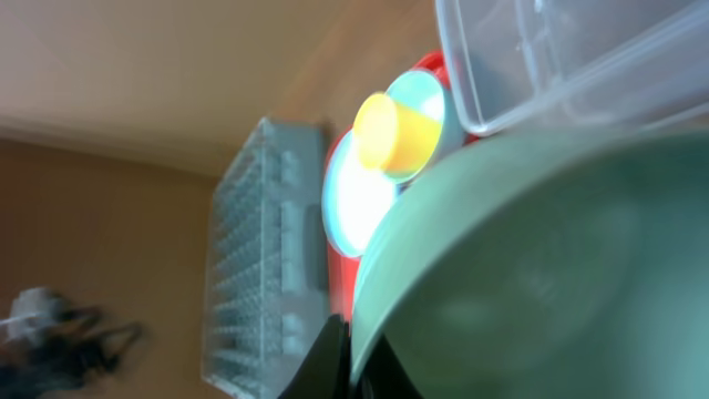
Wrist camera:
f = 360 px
is the yellow cup at column 397, row 133 thinner than 3 centimeters across
Write 1 for yes and 0 for no.
Answer: 0
the depth at the yellow cup at column 397, row 133?
Answer: Somewhere near 33.0 centimeters.
